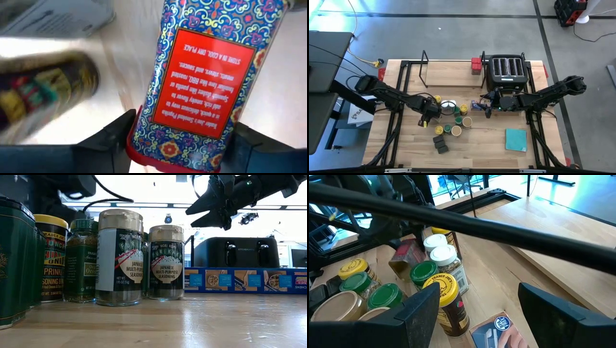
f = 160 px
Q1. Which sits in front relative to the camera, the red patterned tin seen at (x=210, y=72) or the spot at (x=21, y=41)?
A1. The closer one is the red patterned tin seen at (x=210, y=72).

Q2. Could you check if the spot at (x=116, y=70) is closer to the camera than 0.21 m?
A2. yes

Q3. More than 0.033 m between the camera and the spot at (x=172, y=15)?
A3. yes

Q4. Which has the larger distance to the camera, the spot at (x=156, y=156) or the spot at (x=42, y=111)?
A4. It would be the spot at (x=42, y=111).

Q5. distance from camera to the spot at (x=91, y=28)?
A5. Estimated at 0.117 m.

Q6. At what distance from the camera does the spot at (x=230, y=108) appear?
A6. Looks like 0.064 m.

